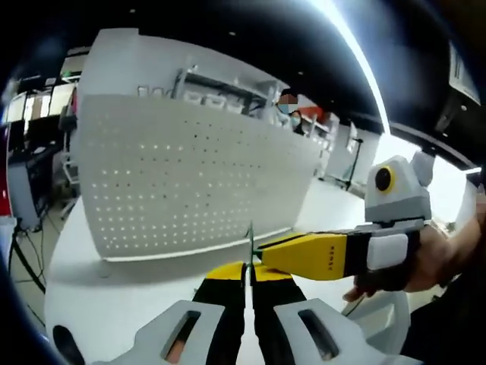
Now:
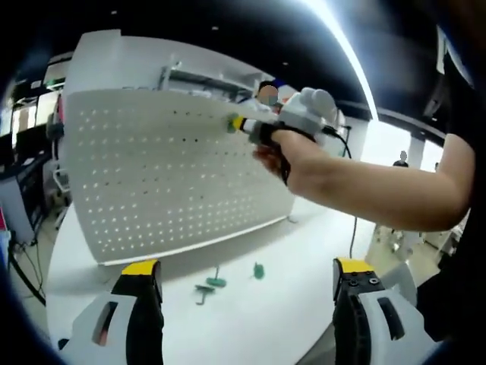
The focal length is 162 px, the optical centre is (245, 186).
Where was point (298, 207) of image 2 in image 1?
[302, 220]
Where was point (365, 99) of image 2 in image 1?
[378, 112]
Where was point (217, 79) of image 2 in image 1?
[232, 85]
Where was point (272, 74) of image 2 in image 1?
[287, 82]
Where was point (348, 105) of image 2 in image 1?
[361, 117]
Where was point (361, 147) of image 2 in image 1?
[370, 162]
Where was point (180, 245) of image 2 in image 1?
[182, 249]
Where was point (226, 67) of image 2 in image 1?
[242, 73]
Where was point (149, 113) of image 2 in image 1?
[162, 121]
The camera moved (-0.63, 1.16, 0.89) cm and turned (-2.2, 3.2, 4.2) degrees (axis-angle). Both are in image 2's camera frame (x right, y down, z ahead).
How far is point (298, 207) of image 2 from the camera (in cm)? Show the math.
In image 1: (302, 220)
Lens distortion: small
With the camera's turn undone = (302, 220) rotated by (2.2, -3.2, -4.2) degrees = (294, 209)
Parallax in x = 294 − 298 = -4 px, too small to triangulate
Estimated depth ≈ 77.5 cm
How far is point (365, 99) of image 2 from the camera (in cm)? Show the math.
In image 1: (378, 112)
Lens distortion: too large to triangulate
Estimated depth ≈ 305.1 cm
